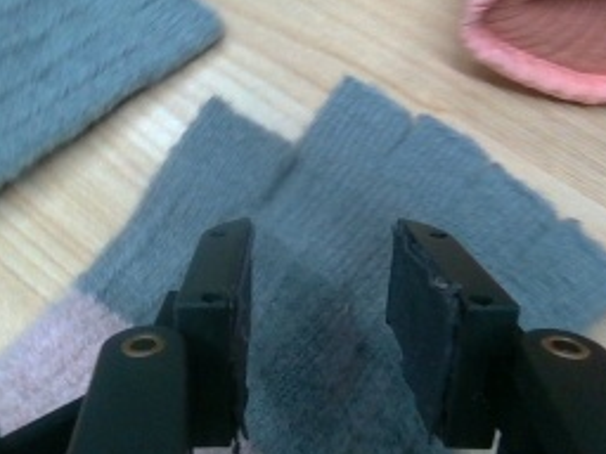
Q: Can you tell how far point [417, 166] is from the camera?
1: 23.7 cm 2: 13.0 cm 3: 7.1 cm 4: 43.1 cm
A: 2
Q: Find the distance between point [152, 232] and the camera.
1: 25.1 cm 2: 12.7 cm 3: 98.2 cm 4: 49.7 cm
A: 2
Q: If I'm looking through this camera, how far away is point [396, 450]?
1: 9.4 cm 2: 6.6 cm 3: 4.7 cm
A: 1
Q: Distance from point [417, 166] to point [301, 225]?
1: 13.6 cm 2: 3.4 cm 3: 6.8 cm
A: 2
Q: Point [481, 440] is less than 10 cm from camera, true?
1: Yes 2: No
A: 1
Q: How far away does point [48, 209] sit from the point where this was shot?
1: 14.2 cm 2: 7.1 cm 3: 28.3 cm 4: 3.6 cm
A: 1
